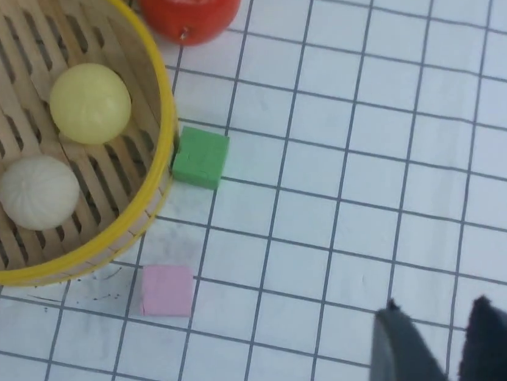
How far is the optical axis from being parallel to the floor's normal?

about 12°

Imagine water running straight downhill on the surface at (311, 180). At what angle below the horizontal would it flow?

about 0°

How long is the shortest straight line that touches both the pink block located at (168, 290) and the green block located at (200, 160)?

about 2.4 inches

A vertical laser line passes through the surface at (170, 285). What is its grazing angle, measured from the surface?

about 87°

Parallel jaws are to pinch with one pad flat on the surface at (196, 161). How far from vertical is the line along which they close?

about 1°

